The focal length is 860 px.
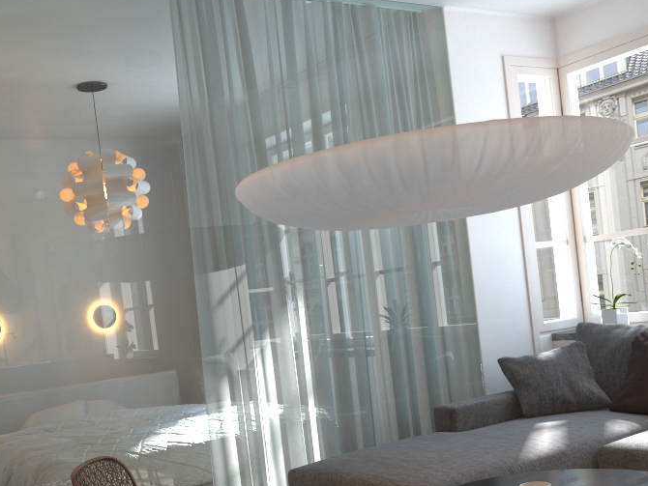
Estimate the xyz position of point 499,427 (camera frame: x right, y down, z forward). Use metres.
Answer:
(0.88, 0.93, 4.31)

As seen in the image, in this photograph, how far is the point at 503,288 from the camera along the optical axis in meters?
5.24

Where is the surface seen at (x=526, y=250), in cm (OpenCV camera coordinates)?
(123, 6, 538)

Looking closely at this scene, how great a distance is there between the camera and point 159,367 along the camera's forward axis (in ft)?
12.6

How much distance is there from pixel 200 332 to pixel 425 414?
1475 millimetres

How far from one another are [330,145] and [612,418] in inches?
77.8

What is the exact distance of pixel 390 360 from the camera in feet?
15.3

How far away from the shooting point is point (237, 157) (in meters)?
4.25

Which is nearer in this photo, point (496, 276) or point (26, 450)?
point (26, 450)

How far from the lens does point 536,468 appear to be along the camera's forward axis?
3.56 meters

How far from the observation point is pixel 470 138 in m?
2.66

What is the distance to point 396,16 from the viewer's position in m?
4.98

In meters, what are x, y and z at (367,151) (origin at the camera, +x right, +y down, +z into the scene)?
(0.13, -0.28, 2.69)

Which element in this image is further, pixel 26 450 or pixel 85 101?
pixel 85 101

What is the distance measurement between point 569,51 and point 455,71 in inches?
36.3

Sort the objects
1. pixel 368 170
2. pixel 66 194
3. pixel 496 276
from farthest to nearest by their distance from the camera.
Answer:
pixel 496 276 > pixel 66 194 > pixel 368 170

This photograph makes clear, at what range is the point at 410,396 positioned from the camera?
471 cm

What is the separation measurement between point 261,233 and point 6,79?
1379 mm

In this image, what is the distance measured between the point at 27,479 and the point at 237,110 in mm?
2017

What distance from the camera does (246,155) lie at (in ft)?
14.0

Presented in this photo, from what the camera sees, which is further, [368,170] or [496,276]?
[496,276]

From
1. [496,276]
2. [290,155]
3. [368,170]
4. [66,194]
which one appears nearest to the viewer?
[368,170]

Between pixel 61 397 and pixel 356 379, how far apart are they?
5.28ft
